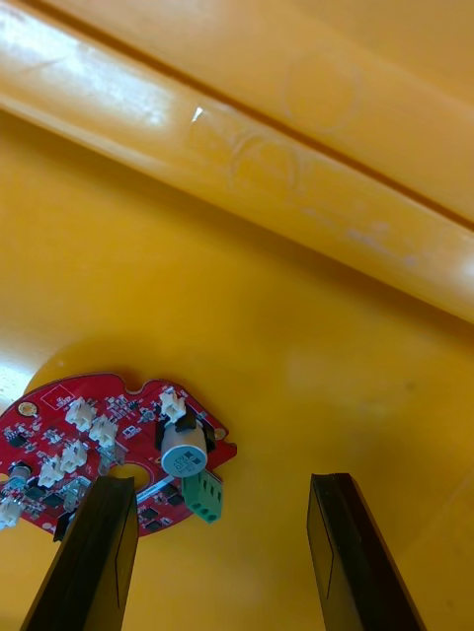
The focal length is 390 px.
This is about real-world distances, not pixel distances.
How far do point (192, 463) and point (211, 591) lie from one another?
107mm

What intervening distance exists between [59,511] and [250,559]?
0.309 ft

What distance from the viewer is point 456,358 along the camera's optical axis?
15.2 centimetres

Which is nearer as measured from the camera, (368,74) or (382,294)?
(368,74)

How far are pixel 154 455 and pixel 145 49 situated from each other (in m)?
0.140

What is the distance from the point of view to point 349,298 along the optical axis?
0.142 meters

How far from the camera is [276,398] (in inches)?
6.11

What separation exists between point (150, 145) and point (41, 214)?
0.043m

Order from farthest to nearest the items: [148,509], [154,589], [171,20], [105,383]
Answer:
[154,589] > [148,509] > [105,383] > [171,20]

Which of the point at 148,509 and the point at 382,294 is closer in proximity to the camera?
the point at 382,294

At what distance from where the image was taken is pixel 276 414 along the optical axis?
0.517 ft

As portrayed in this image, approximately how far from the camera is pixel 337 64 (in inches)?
4.57

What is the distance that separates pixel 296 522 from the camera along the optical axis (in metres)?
0.179

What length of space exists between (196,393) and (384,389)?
7.6 centimetres

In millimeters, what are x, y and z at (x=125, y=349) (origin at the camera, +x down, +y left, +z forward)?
(16, 38, 145)

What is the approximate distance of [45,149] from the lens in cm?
12.1

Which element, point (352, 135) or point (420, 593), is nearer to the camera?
point (352, 135)

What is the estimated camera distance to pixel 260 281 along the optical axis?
138 millimetres

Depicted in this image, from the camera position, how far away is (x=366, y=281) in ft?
0.459

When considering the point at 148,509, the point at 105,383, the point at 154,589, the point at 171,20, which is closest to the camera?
the point at 171,20

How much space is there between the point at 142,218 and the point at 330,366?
0.292 ft

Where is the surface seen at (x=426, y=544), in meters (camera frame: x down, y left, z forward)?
(0.115, -0.096, 0.184)

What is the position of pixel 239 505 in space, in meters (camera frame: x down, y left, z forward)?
(0.090, -0.005, 0.174)
